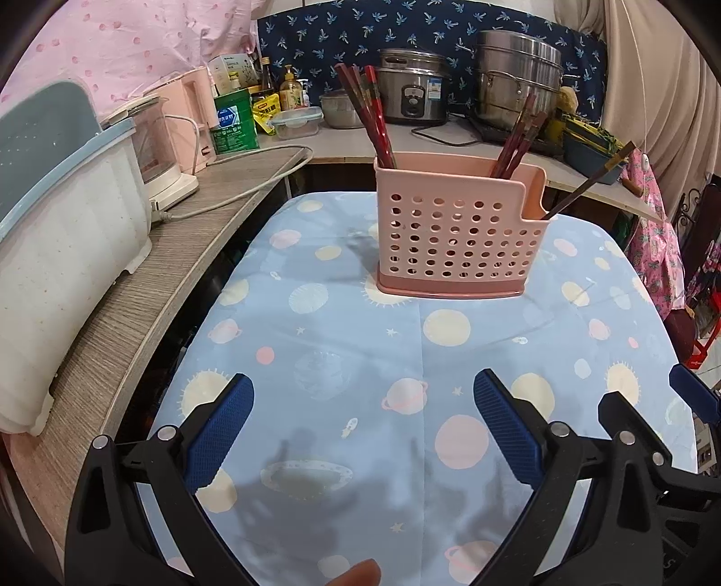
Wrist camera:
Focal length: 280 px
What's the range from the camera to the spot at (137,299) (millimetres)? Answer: 244 millimetres
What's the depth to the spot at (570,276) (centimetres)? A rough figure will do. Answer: 32 centimetres
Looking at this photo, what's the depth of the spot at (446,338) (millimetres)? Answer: 270 millimetres
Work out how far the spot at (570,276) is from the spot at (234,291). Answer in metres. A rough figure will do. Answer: 0.47 metres
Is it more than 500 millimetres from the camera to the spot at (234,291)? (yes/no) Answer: no
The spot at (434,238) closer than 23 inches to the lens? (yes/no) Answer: yes
